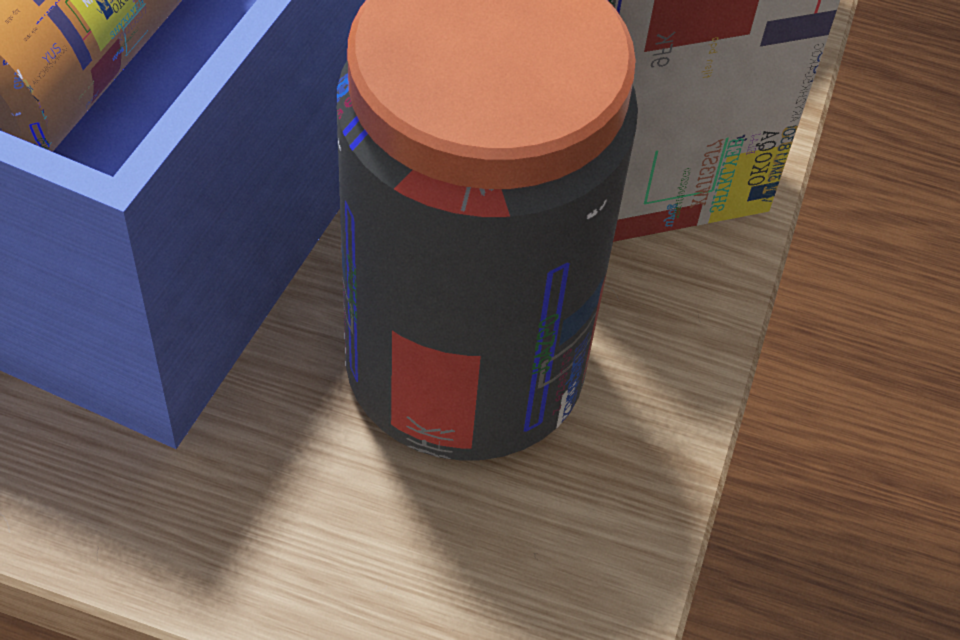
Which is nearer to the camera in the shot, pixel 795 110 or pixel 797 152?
pixel 795 110

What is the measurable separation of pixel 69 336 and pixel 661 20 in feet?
0.660

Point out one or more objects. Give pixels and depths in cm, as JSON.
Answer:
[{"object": "jar", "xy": [479, 212], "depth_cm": 37.3}]

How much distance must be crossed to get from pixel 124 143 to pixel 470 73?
21.4 centimetres

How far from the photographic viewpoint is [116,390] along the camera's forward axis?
0.463 meters

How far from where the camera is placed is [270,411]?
1.599 ft

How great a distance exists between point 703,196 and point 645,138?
0.152 ft

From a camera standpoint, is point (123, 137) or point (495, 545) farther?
point (123, 137)

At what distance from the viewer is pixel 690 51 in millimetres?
462

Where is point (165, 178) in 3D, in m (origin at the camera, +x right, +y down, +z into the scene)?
(-0.083, -0.037, 0.395)

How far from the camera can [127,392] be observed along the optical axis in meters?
0.461

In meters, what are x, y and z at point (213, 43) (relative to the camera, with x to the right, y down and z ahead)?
(-0.103, -0.107, 0.577)

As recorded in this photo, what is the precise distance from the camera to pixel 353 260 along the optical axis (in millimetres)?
423

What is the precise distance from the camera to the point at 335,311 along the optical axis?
0.512 metres

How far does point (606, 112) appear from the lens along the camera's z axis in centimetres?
37.0

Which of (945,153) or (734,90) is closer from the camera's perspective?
(734,90)

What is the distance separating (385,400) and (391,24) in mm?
128

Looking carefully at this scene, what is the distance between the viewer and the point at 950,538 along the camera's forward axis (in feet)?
5.044
